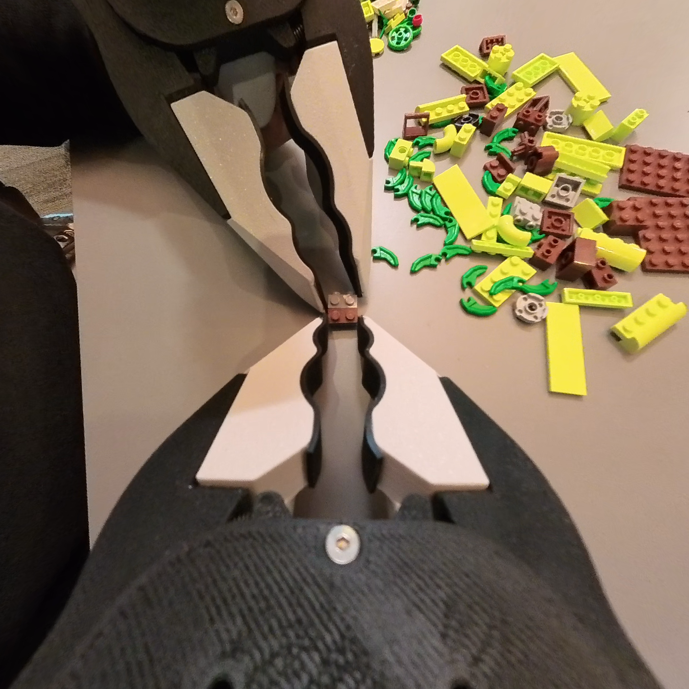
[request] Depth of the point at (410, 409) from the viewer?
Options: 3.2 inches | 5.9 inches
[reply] 3.2 inches
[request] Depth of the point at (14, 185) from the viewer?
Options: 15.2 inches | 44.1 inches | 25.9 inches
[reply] 44.1 inches
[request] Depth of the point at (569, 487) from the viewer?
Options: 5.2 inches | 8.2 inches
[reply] 5.2 inches
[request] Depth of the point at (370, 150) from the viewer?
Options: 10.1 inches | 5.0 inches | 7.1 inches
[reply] 5.0 inches
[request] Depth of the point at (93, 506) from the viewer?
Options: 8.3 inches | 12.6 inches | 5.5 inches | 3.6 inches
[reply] 5.5 inches
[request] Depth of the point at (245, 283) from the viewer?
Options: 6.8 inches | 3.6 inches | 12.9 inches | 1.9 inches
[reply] 6.8 inches
